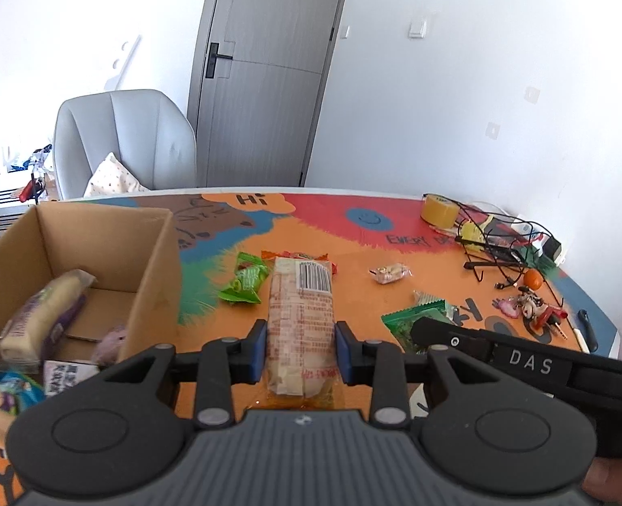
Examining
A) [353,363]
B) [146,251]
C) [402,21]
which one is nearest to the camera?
[353,363]

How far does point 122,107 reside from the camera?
2.302 ft

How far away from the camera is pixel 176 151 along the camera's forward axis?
837mm

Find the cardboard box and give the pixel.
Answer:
(152, 254)

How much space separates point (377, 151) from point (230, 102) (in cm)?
98.0

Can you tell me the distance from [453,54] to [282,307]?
123.9cm

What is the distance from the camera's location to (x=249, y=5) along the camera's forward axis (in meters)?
1.341

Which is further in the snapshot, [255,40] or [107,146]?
[255,40]

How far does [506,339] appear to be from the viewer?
10.4 centimetres

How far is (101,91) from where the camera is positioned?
1.193 m

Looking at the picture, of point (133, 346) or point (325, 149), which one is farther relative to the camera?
point (325, 149)

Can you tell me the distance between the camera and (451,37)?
878 millimetres

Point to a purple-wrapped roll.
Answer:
(42, 314)

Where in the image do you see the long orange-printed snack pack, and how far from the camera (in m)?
[300,322], 0.138 m

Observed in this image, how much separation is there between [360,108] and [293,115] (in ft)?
1.875

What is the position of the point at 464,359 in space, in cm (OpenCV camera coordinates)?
(5.0, 3.4, 8.4)

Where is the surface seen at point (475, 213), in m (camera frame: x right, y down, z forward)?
(0.476, -0.114, 0.779)

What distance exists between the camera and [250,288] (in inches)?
11.82

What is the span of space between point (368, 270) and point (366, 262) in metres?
0.018

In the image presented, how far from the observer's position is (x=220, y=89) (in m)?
1.609
